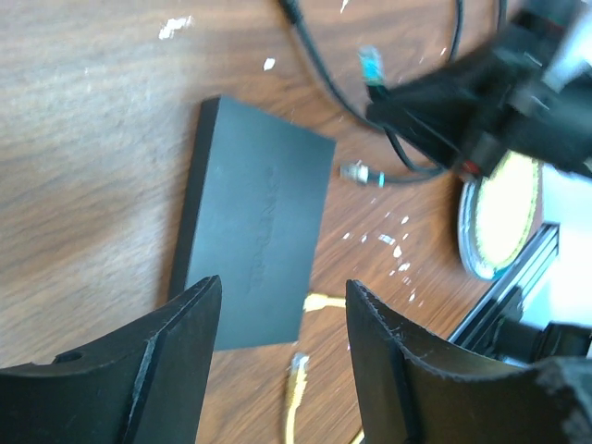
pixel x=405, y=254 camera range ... 401 millimeters
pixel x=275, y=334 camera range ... 264 millimeters
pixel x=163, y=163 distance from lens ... 220 millimeters
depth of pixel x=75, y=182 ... 192 millimeters
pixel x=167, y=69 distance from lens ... 213 millimeters
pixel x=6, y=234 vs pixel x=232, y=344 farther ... pixel x=232, y=344
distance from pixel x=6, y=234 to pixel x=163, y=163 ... 86 millimeters
